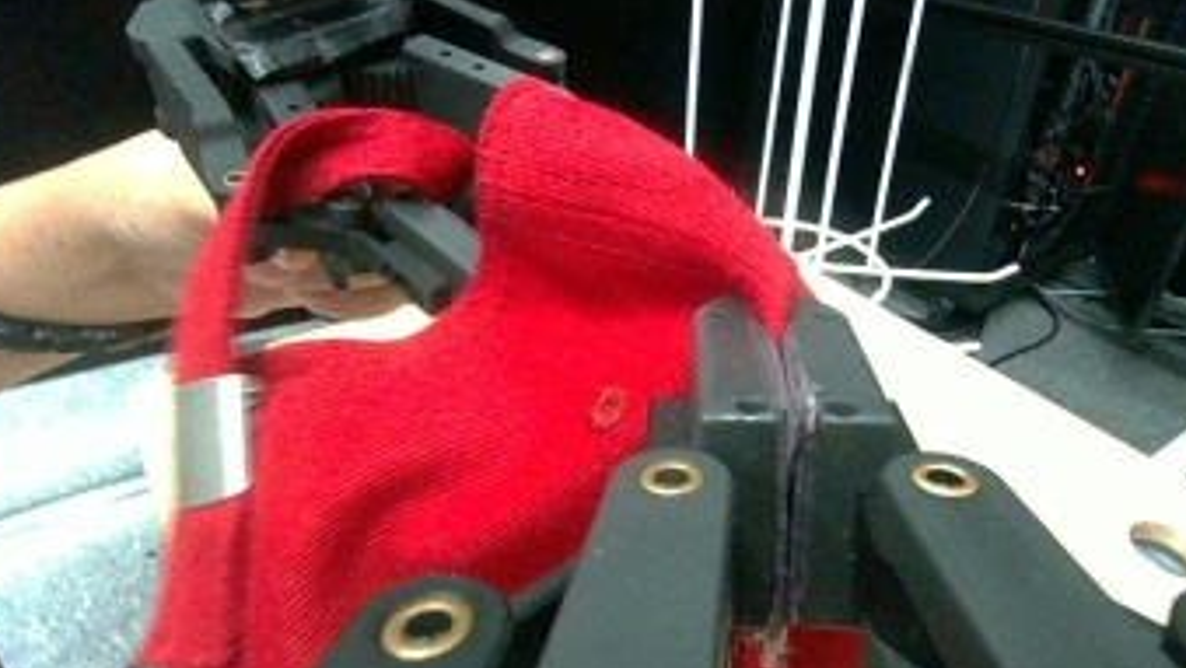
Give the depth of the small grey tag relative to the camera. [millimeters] 118 mm
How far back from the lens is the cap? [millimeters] 116 mm
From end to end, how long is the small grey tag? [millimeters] 19 mm
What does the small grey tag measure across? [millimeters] 11 mm
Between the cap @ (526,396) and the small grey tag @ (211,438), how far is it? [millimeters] 50 mm
